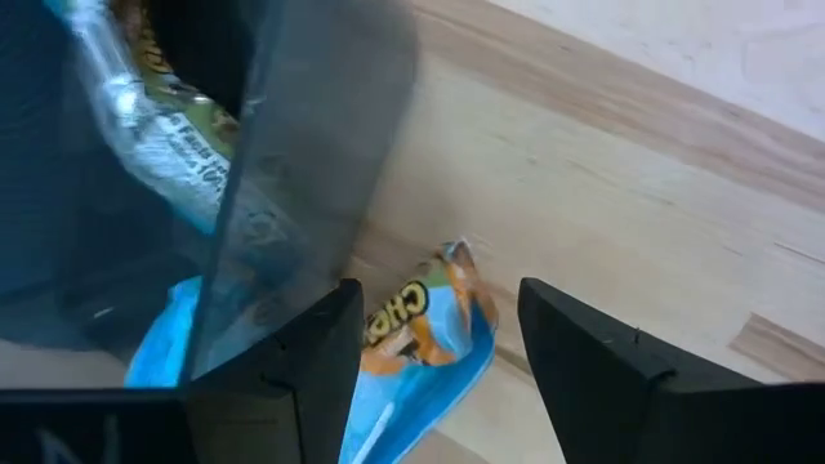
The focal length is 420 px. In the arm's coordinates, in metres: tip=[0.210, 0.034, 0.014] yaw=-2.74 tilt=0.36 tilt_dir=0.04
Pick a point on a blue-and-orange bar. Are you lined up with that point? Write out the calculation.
Blue-and-orange bar: at (419, 338)
Going straight down, the gripper lands at: (454, 295)
Error right in the picture ≈ -0.008 m
Error up in the picture ≈ -0.012 m
Picture right, in the arm's axes = (cos(yaw), sin(yaw)) = (cos(-2.74), sin(-2.74)) = (-0.920, -0.391)
Picture up, in the arm's axes = (-sin(yaw), cos(yaw)) = (0.391, -0.920)
Move = error right * picture right + error up * picture up = -0.008 * (-0.920, -0.391) + (-0.012) * (0.391, -0.920) = (0.003, 0.014) m
New position = tip + move = (0.210, 0.034) + (0.003, 0.014) = (0.213, 0.048) m
Length of the move = sqrt(0.003^2 + 0.014^2) = 0.014 m
Lined up (within 0.02 m)? 0.014 < 0.02, so yes
